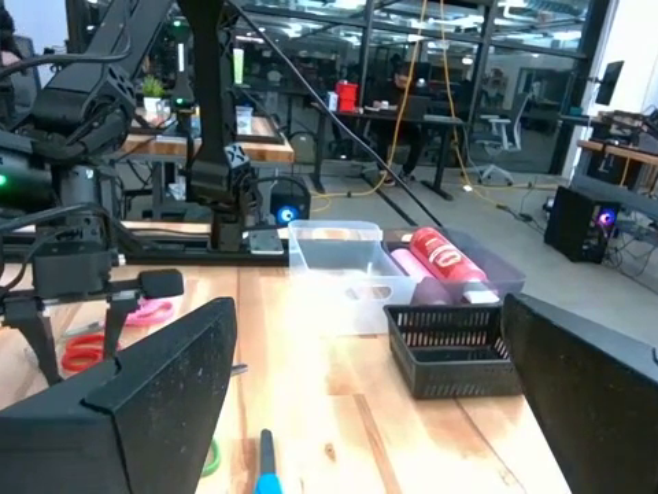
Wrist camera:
Question: Say the depth of the spot at pixel [587, 36]. Report lengths in m.
Answer: 4.68 m

Question: Taking the spot at pixel [255, 284] as the closer one, how much farther is the spot at pixel [494, 177]? Report lengths in m.
Answer: 4.63 m

Question: What is the distance between the camera and the spot at pixel [610, 325]? Report lengths in m.
Answer: 2.51 m

